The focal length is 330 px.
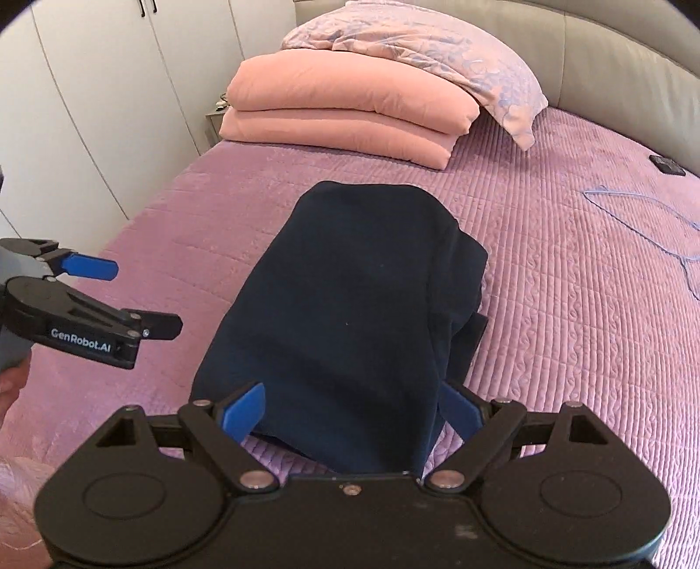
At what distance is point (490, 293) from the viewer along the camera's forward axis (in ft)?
1.274

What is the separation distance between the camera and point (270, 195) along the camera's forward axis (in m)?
0.555

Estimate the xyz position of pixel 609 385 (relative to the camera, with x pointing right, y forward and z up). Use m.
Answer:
(0.303, 0.295, -0.098)

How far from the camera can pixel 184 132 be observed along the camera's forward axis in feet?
4.195

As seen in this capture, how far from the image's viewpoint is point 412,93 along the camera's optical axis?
517 millimetres

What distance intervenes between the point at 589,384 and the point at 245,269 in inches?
18.98

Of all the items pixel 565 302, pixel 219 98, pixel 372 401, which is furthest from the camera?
pixel 219 98

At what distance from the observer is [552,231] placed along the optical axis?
17.52 inches

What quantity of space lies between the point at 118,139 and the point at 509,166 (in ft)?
4.622

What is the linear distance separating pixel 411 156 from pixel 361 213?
0.918ft

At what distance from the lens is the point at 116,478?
0.044 metres

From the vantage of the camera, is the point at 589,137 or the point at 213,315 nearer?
the point at 213,315

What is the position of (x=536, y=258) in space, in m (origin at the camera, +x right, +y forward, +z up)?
(0.258, 0.415, 0.066)

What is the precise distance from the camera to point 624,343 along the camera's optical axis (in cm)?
32.1

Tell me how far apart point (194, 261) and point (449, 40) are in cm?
69.4

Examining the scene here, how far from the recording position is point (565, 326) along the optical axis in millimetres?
348

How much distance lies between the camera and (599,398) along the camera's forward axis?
289 millimetres

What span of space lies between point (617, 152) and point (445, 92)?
23.08 inches

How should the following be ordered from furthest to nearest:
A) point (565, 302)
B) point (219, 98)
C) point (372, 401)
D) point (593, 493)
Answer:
point (219, 98) → point (565, 302) → point (372, 401) → point (593, 493)

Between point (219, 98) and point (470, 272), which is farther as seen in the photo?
point (219, 98)

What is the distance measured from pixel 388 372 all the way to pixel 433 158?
17.91 inches

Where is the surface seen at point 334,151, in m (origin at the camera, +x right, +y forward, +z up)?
(-0.051, 0.635, 0.326)

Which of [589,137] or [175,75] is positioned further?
[175,75]
